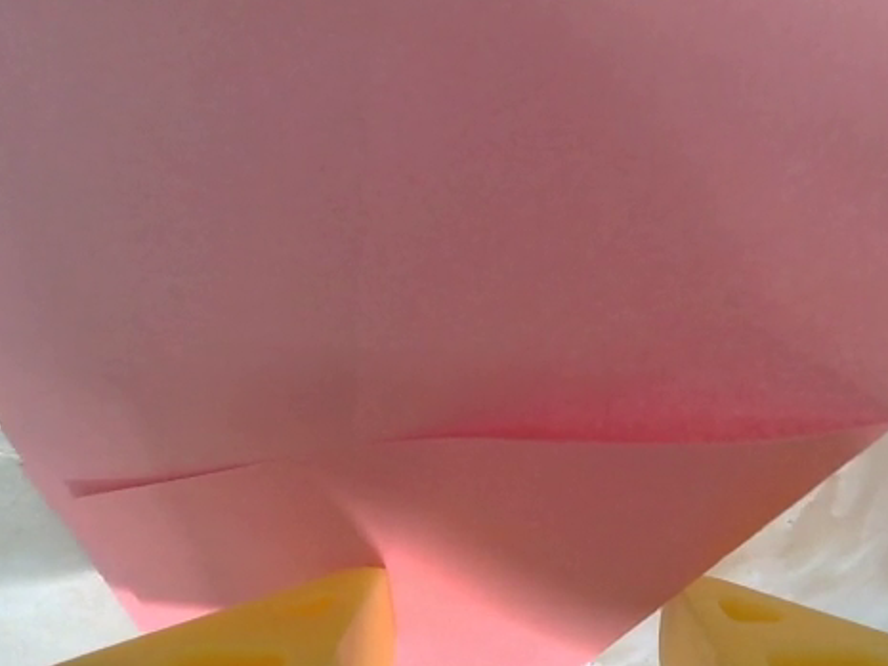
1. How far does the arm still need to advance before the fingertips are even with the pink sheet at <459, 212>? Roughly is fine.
2 centimetres
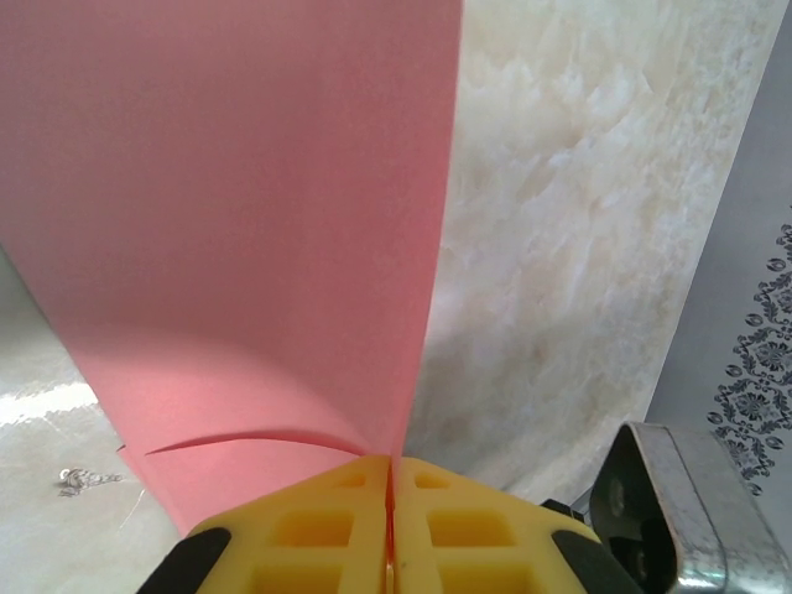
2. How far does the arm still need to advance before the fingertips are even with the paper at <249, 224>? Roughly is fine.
5 centimetres
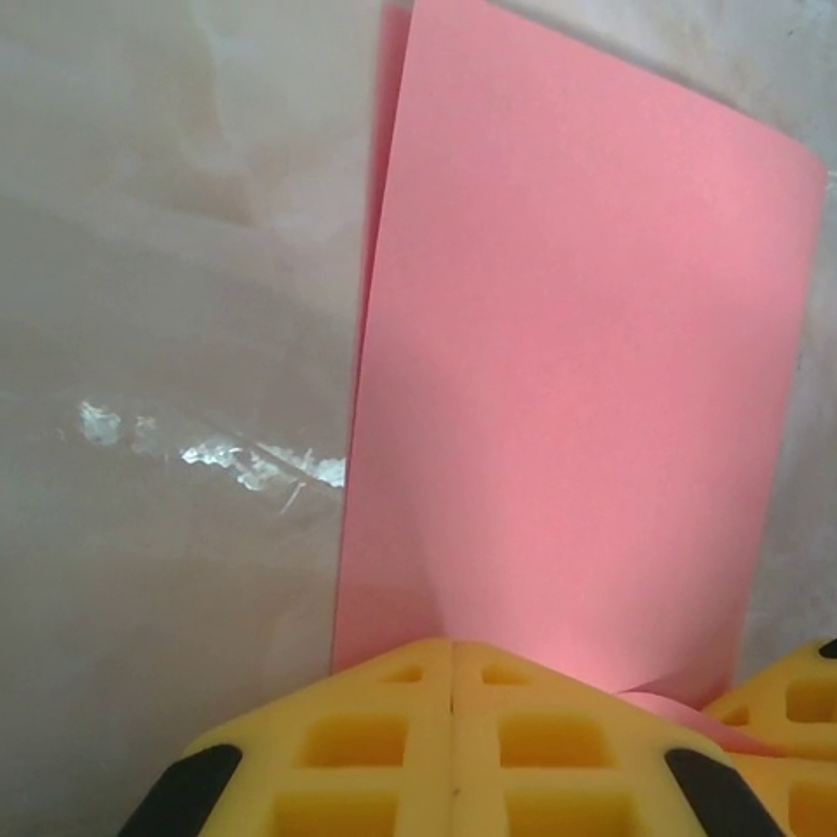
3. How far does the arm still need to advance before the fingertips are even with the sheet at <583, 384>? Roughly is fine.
3 centimetres
